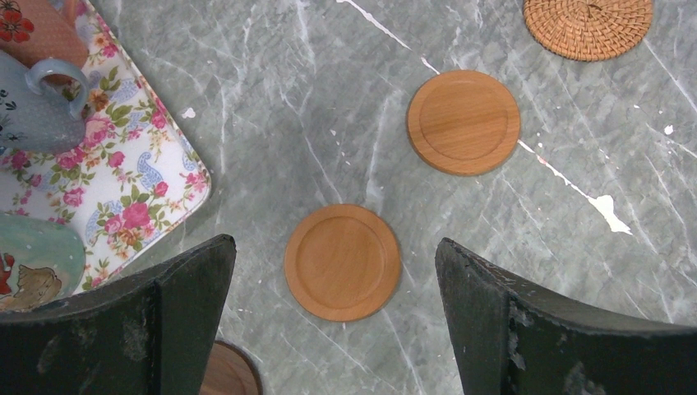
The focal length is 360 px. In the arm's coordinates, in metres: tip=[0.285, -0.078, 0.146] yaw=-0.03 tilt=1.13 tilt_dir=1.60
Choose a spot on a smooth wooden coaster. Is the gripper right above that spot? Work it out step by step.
Smooth wooden coaster: pixel (343, 262)
Spot straight below the gripper: (361, 262)
Error right in the image ≈ -0.014 m
Error up in the image ≈ 0.000 m
Image right, in the arm's axes = (cos(yaw), sin(yaw)) = (cos(-0.03), sin(-0.03)) = (1.000, -0.030)
Image up, in the arm's axes = (-sin(yaw), cos(yaw)) = (0.030, 1.000)
Move = error right * image right + error up * image up = -0.014 * (1.000, -0.030) + 0.000 * (0.030, 1.000) = (-0.014, 0.000) m
New position = tip + move = (0.285, -0.078) + (-0.014, 0.000) = (0.271, -0.078) m
Distance to move = sqrt((-0.014)^2 + 0.000^2) = 0.014 m
Lined up (within 0.02 m)? 0.014 < 0.02, so yes
